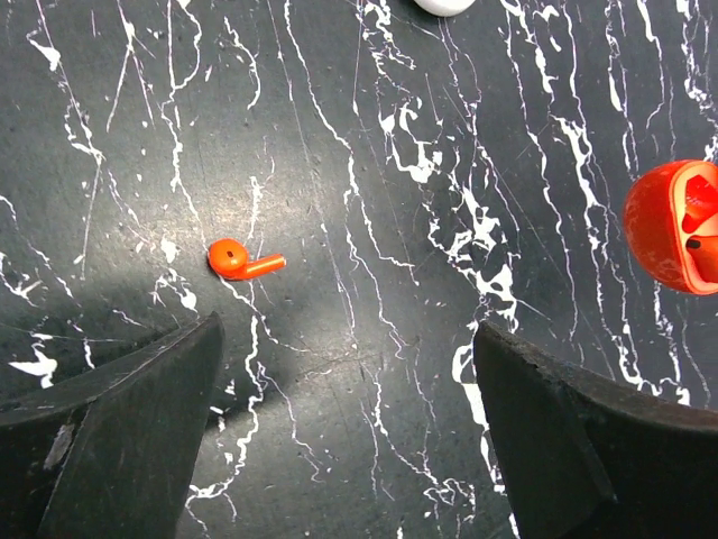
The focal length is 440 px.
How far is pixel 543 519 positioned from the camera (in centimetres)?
9.3

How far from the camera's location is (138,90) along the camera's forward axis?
0.175 m

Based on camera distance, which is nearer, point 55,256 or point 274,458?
point 55,256

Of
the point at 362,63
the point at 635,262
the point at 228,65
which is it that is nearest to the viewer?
the point at 228,65

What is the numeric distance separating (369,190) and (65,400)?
16.8 centimetres

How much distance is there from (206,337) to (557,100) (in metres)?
0.267

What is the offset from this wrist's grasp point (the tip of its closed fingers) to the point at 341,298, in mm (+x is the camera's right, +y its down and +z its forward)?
(-3, -7, 63)

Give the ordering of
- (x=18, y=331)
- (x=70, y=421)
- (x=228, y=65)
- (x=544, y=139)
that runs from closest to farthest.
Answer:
(x=70, y=421) → (x=18, y=331) → (x=228, y=65) → (x=544, y=139)

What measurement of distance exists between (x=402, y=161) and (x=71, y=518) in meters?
0.200

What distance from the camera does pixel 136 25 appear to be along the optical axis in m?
0.175

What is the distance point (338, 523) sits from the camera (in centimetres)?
20.9

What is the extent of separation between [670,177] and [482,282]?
0.114 m

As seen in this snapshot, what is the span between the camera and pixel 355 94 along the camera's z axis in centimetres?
21.9

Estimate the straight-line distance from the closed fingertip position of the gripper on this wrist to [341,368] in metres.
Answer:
0.068

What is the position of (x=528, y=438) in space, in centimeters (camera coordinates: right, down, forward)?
(4.1, 3.8, 10.1)

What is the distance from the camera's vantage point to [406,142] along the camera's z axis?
0.759 feet

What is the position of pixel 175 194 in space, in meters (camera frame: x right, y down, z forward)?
(-0.072, -0.032, 0.181)

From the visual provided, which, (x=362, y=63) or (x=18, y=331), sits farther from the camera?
(x=362, y=63)

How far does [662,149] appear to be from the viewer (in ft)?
1.097

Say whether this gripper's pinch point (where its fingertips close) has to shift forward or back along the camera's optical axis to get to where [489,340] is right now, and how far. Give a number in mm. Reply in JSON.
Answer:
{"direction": "back", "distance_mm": 20}

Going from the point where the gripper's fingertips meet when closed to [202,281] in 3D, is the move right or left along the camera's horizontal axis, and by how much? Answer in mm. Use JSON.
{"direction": "left", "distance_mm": 60}

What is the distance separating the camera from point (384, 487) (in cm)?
22.1

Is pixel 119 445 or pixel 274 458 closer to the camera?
pixel 119 445

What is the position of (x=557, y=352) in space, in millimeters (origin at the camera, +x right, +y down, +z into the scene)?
(131, 50, 278)

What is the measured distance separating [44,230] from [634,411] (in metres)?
0.187

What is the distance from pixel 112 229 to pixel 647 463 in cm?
17.9

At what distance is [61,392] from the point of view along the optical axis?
0.270ft
